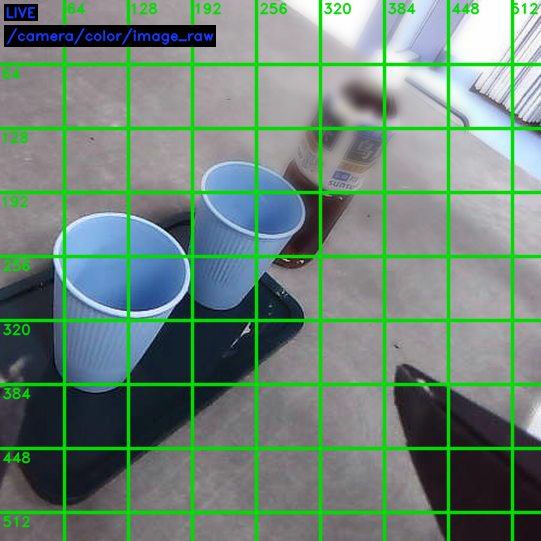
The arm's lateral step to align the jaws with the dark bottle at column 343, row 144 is 0.106 m to the right.
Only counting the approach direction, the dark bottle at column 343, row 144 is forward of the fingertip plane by 0.340 m.
